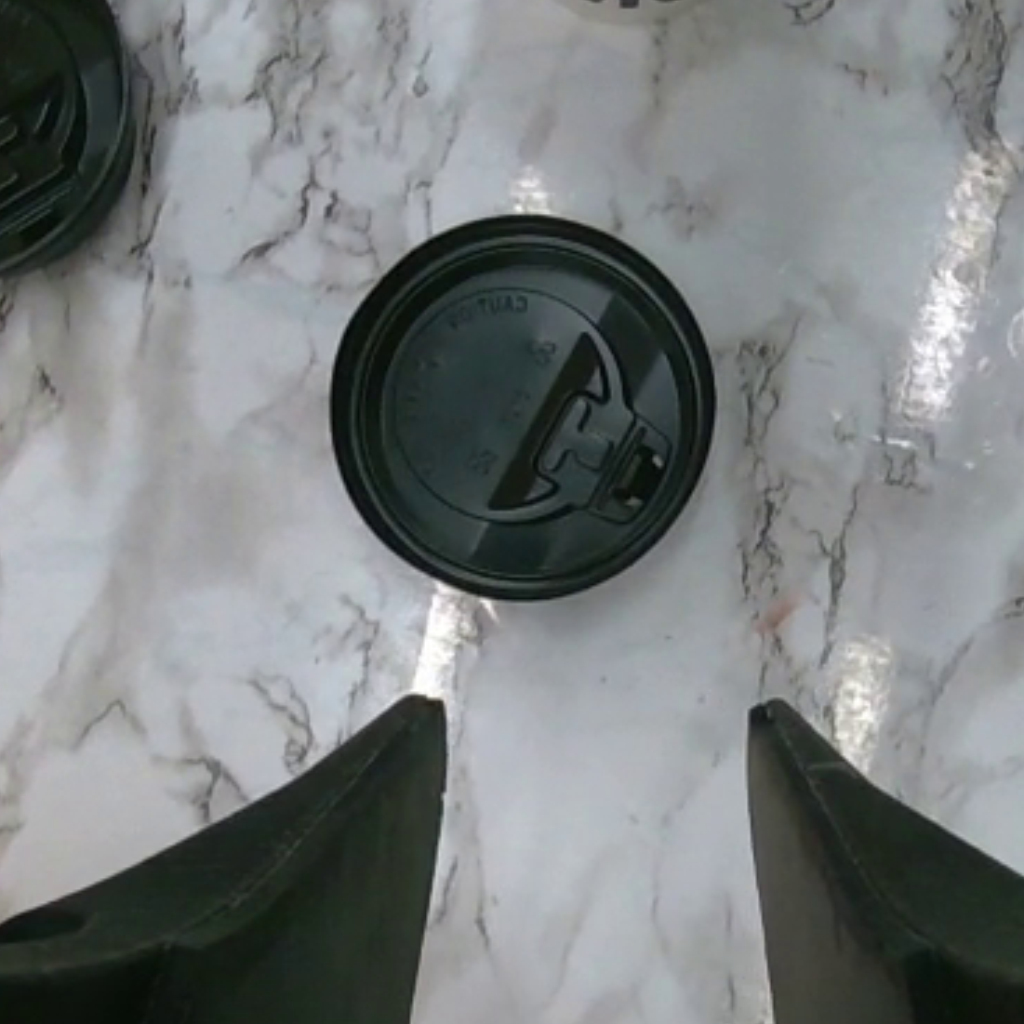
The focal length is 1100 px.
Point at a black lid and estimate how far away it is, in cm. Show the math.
Location: (525, 375)
Edges: (333, 408), (712, 408)
Size in pixels = 712 - 333 = 379 px
True size ≈ 9.2 cm
Depth = focal length × true size / size in pixels = 1100 × 9.2 / 379 = 26.7 cm
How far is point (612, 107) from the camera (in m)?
0.28
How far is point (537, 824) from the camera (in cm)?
28.7
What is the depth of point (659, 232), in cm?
28.0
